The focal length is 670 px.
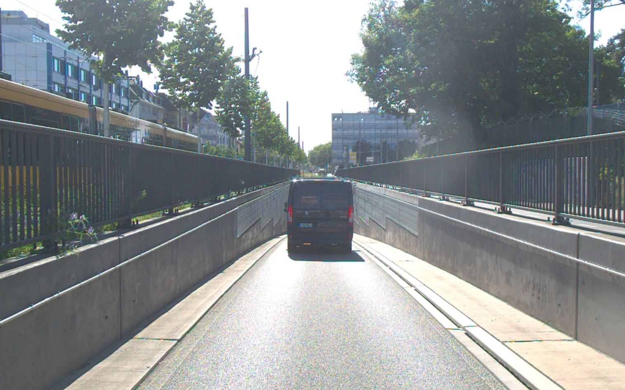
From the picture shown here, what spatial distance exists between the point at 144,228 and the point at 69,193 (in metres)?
2.03

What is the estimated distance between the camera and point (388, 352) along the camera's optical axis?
6.74m

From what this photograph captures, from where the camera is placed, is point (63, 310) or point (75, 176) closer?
point (63, 310)

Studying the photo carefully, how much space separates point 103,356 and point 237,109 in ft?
83.9

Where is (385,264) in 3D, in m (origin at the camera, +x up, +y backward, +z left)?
(-1.63, -16.34, -1.80)

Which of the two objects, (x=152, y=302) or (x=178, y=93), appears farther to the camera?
(x=178, y=93)

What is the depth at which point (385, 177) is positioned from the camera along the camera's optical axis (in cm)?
2839

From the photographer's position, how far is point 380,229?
92.8ft

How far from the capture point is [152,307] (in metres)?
8.29

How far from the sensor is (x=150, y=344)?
6801 millimetres

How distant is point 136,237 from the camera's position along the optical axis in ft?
25.1

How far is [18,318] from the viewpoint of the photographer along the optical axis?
4.59 metres

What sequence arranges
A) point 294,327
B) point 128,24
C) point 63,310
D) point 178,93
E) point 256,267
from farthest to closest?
point 178,93 > point 256,267 > point 128,24 > point 294,327 > point 63,310

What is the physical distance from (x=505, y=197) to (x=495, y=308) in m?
2.26

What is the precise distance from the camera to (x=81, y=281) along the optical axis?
580 centimetres

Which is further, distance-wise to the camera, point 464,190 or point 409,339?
point 464,190

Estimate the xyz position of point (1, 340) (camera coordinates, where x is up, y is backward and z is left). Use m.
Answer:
(-0.89, -4.33, 1.99)

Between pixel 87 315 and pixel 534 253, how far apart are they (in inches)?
219

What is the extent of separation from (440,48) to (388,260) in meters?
29.5

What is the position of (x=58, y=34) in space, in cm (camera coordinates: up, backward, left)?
(262, -1150, 433)

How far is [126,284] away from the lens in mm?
7174

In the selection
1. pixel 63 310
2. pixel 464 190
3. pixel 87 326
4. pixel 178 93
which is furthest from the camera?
pixel 178 93

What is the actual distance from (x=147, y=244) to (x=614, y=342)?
205 inches
